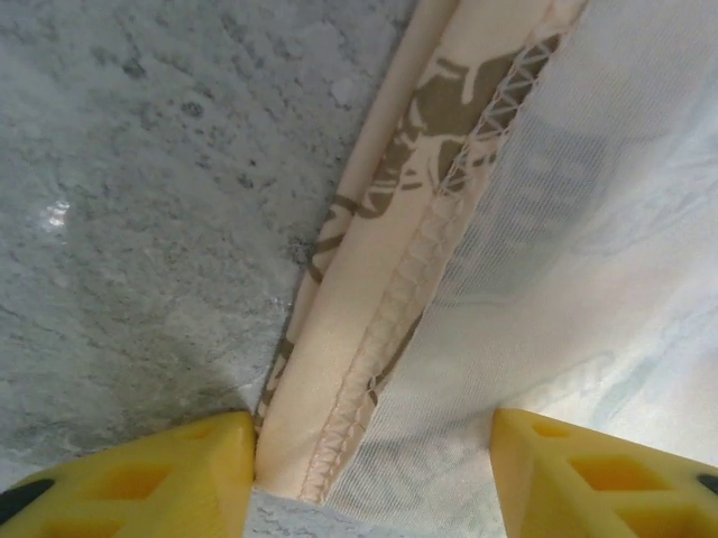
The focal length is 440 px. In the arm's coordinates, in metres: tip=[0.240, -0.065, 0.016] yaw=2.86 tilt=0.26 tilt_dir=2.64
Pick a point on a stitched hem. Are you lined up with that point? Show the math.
Stitched hem: pixel (383, 336)
Spot straight below the gripper: (370, 434)
Gap right in the picture ~ 0.002 m
Gap up in the picture ~ 0.025 m
Picture right, in the arm's axes = (cos(yaw), sin(yaw)) = (cos(2.86), sin(2.86)) = (-0.961, 0.278)
Picture up, in the arm's axes = (-sin(yaw), cos(yaw)) = (-0.278, -0.961)
Move = gap right * picture right + gap up * picture up = 0.002 * (-0.961, 0.278) + 0.025 * (-0.278, -0.961) = (-0.009, -0.023) m
Target = tip + move = (0.240, -0.065) + (-0.009, -0.023) = (0.231, -0.088) m
Distance to move = sqrt((-0.009)**2 + (-0.023)**2) = 0.025 m
Lined up (within 0.02 m)? 0.025 >= 0.02, so no
